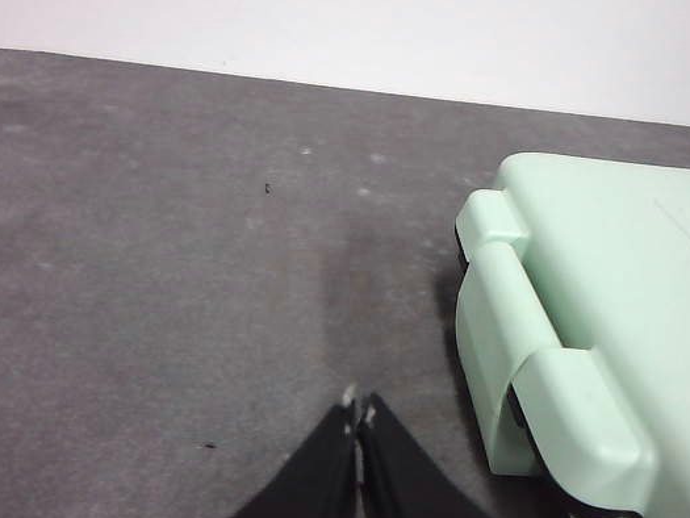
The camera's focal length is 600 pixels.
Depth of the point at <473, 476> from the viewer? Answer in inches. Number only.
10.1
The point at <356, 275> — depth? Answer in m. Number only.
0.379
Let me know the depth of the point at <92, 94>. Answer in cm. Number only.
59.4
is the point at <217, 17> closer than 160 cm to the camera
Yes
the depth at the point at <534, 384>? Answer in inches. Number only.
8.2
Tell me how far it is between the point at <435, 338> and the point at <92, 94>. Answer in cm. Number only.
44.4
